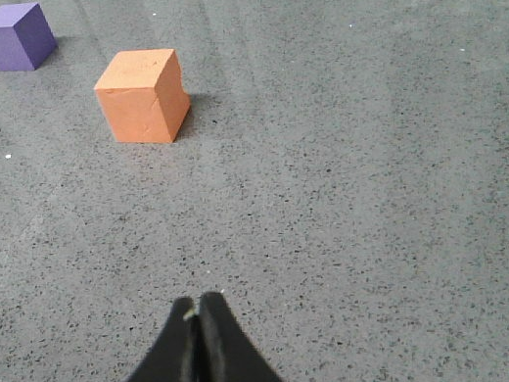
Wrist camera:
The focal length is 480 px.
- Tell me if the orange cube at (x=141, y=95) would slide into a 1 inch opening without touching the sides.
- nope
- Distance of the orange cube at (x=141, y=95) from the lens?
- 16 inches
